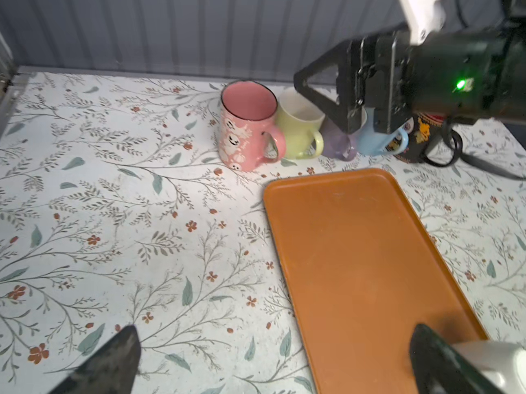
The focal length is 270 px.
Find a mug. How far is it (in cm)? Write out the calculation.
Position in the image: (248, 99)
Edges: (220, 126), (276, 126)
Size in the image = 276 - 220 = 56 px
Actual size ≈ 8.4 cm
Distance from the camera = focal length * actual size / size in the image = 270 * 8.4 / 56 = 40.5 cm
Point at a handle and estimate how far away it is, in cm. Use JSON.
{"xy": [272, 130], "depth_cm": 40.0}
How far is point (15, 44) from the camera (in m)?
0.52
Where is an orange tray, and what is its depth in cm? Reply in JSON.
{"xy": [367, 274], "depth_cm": 42.0}
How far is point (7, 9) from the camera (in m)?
0.47
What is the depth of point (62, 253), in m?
0.36
